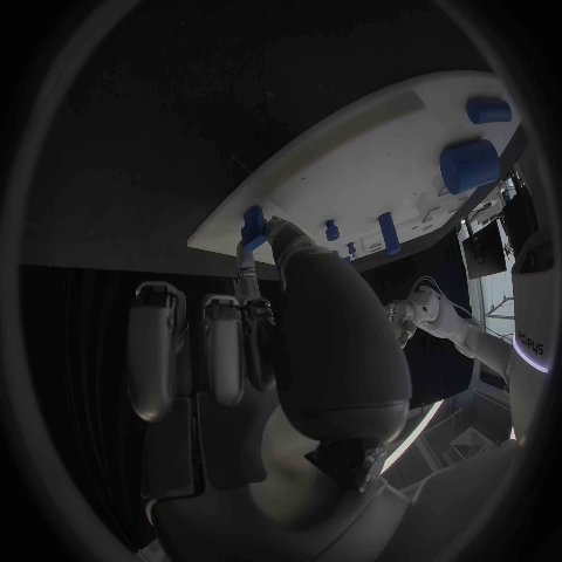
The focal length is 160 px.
> What is the direct line distance between the spot at (326, 149) and the spot at (235, 220) in cm?
9.7cm.
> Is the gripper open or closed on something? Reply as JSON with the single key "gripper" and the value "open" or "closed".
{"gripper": "closed"}
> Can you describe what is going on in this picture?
A dark robotic hand is reaching toward a pale tabletop, with its finger and thumb at a blue object near the edge. Several other blue pieces of different sizes sit on the same surface. Another robot arm and part of the robot's body are visible on the right.
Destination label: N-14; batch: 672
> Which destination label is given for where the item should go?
Label N-14
> Estimate the distance between the camera and the spot at (351, 153). Report lengths in cm.
7.4cm.
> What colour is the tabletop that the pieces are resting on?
The tabletop is white or pale grey.
